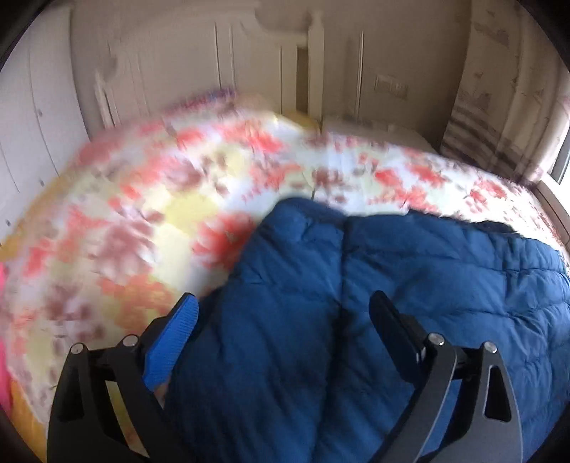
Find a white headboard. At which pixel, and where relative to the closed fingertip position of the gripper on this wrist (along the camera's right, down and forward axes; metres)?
(200, 71), offset (-0.443, -0.893, 0.731)

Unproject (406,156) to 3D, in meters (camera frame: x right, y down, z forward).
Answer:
(0.243, -0.154, 0.368)

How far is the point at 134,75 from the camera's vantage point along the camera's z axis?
84.6 centimetres

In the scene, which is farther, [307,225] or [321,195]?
[321,195]

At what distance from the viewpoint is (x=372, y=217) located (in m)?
0.178

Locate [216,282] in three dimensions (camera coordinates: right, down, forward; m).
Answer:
(-0.063, 0.045, 0.196)

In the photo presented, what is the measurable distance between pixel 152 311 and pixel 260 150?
0.955 feet

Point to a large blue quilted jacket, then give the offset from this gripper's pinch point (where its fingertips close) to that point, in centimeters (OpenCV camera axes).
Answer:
(410, 285), offset (8.6, 0.0, -0.2)

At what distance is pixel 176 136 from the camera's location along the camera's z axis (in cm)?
29.8

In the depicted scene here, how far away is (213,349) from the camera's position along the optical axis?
0.110 m

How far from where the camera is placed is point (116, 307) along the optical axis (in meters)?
0.144

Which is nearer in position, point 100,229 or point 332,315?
point 332,315

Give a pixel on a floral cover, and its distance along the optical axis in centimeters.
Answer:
(143, 214), 20.2 centimeters

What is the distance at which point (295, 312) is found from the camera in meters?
0.127

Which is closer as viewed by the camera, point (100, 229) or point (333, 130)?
point (100, 229)

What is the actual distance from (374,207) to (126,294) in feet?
0.961

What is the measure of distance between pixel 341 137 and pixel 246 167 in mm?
217

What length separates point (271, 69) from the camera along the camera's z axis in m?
0.844

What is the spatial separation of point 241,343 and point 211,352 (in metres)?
0.019

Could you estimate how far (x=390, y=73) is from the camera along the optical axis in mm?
765

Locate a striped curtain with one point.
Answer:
(499, 118)
